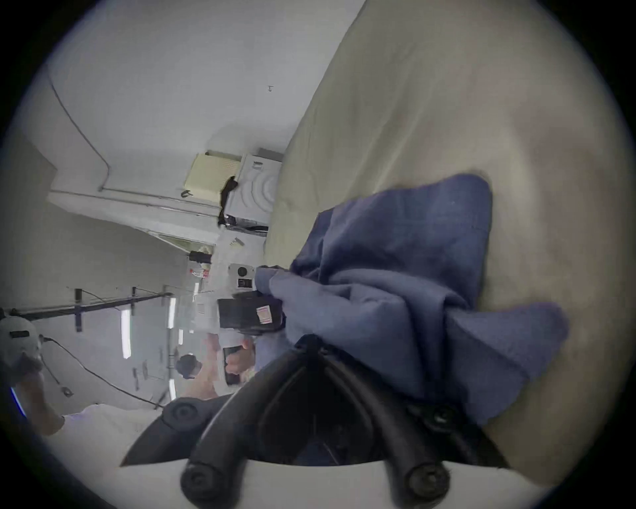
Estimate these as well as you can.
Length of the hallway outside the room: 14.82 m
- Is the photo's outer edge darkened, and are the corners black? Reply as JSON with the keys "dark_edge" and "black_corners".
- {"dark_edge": true, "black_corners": true}
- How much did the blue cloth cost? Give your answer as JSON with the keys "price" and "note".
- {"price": null, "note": "The photo can't show what the cloth cost, so I can't tell."}
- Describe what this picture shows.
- A black gripper is next to a crumpled blue cloth on a pale, fabric-covered surface, with a cluttered room and a person's hand in the background.
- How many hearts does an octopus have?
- An octopus has three hearts.
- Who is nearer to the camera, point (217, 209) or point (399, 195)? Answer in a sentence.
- Pretty sure it's point (399, 195).
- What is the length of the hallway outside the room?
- The hallway outside the room is 14.82 m long.
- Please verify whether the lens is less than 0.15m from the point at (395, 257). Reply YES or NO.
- YES
